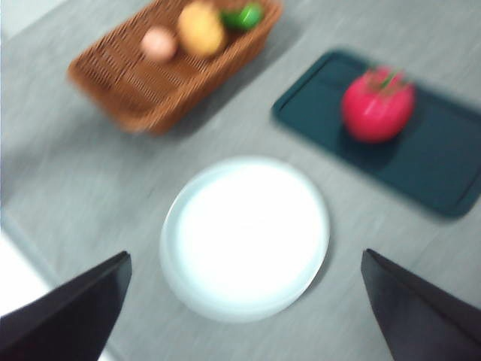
you're the gripper. is the tomato at <377, 104> less than 0.2m from your fingertips? Write 1 for yes and 0 for no.
0

left or right of the jaws: the dark tray at <443, 173>
right

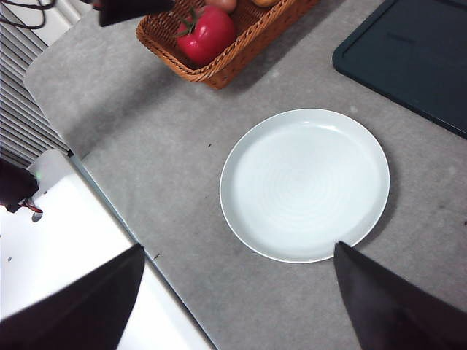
you're the gripper. is the basket at <233, 65> less than 0.3m from your fingertips? Write 1 for yes and 0 for no.
0

left or right of the jaws: the tomato at <206, 33>
left

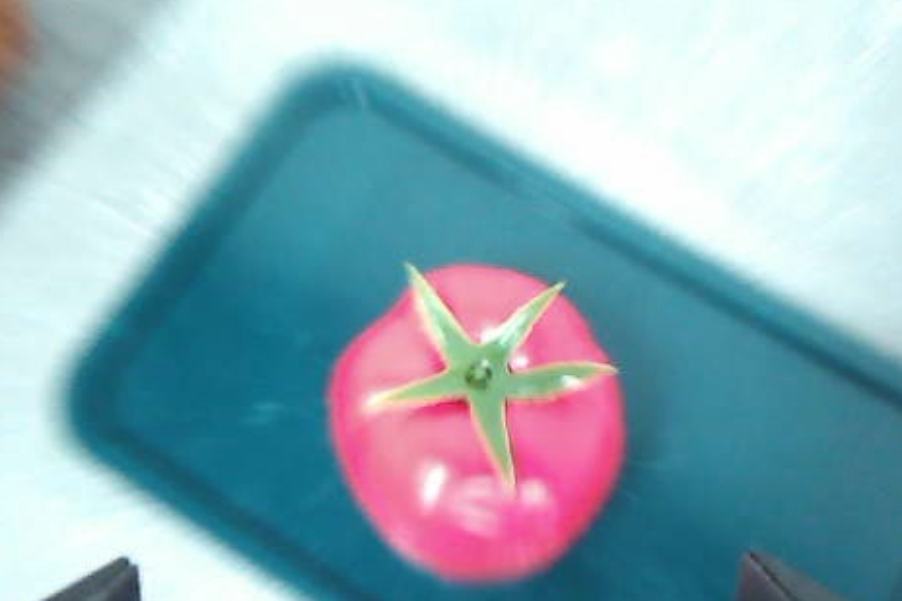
you're the gripper. is the tray at <774, 494> less than 0.45m from your fingertips? Write 1 for yes and 0 for no.
1

